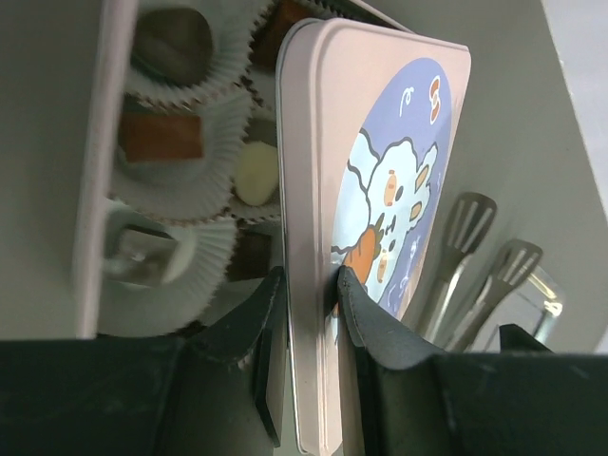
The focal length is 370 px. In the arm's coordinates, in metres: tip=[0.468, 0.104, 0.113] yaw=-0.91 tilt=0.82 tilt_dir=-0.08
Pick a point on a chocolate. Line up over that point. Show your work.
Chocolate: pixel (172, 40)
Spot straight below the gripper: (242, 235)
Error right in the image ~ -0.023 m
Error up in the image ~ 0.095 m
Image right, in the arm's axes = (cos(yaw), sin(yaw)) = (cos(-0.91), sin(-0.91)) = (0.614, -0.790)
Image up, in the arm's axes = (-sin(yaw), cos(yaw)) = (0.790, 0.614)
Move = error right * image right + error up * image up = -0.023 * (0.614, -0.790) + 0.095 * (0.790, 0.614) = (0.061, 0.076) m
New position = tip + move = (0.468, 0.104) + (0.061, 0.076) = (0.529, 0.180) m
Length of the move = sqrt(0.061**2 + 0.076**2) = 0.097 m
Already lined up (within 0.02 m)? 0.097 >= 0.02, so no
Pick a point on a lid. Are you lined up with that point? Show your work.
Lid: pixel (370, 95)
Spot straight below the gripper: (242, 235)
Error right in the image ~ 0.020 m
Error up in the image ~ 0.068 m
Image right, in the arm's axes = (cos(yaw), sin(yaw)) = (cos(-0.91), sin(-0.91)) = (0.614, -0.790)
Image up, in the arm's axes = (-sin(yaw), cos(yaw)) = (0.790, 0.614)
Move = error right * image right + error up * image up = 0.020 * (0.614, -0.790) + 0.068 * (0.790, 0.614) = (0.066, 0.026) m
New position = tip + move = (0.468, 0.104) + (0.066, 0.026) = (0.534, 0.130) m
Length of the move = sqrt(0.066**2 + 0.026**2) = 0.071 m
Lined up (within 0.02 m)? 0.071 >= 0.02, so no
